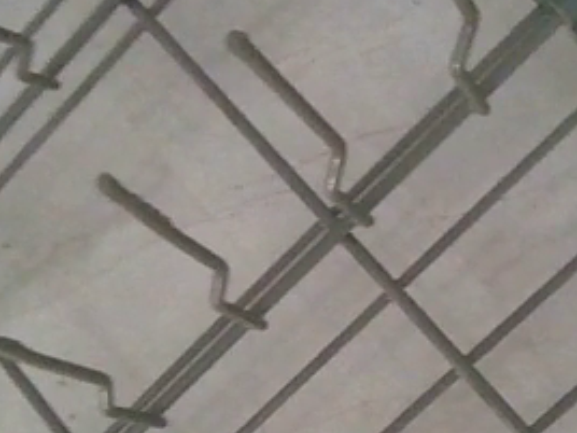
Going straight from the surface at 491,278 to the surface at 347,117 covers 72 mm.
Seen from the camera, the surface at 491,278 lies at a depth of 263 mm.
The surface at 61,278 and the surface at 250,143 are 94 mm apart.
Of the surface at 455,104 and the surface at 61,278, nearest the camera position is the surface at 455,104.
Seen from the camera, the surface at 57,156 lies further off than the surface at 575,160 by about 59 mm.
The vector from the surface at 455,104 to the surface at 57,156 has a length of 148 mm.
